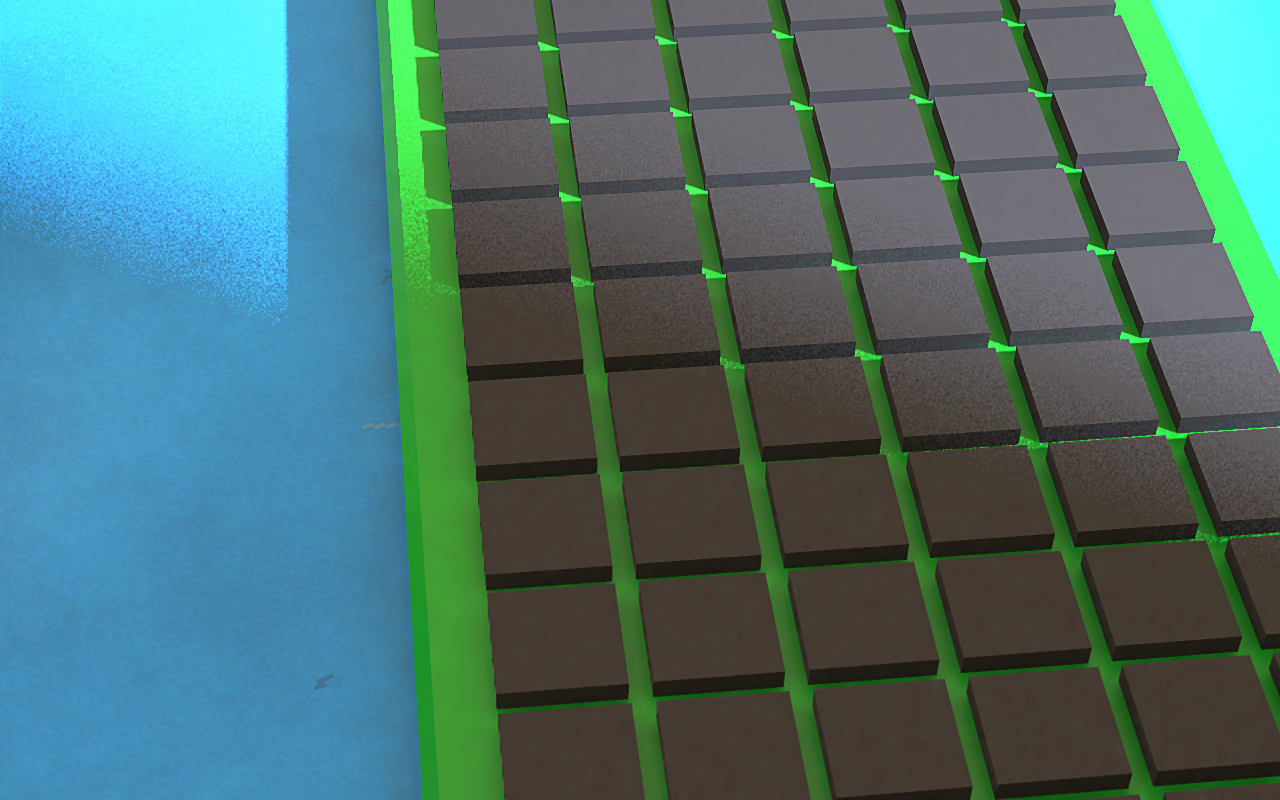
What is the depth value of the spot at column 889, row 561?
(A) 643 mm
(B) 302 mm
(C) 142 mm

B

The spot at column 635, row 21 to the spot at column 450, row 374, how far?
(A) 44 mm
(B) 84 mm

B

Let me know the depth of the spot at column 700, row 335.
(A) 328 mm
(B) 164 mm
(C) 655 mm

A

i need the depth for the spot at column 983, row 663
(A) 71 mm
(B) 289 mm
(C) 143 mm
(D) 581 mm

B

